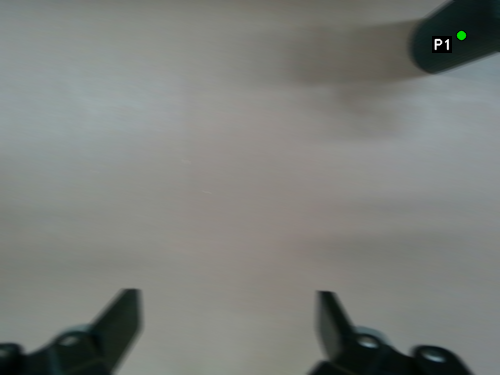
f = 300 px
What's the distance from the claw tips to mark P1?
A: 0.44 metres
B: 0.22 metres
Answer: A
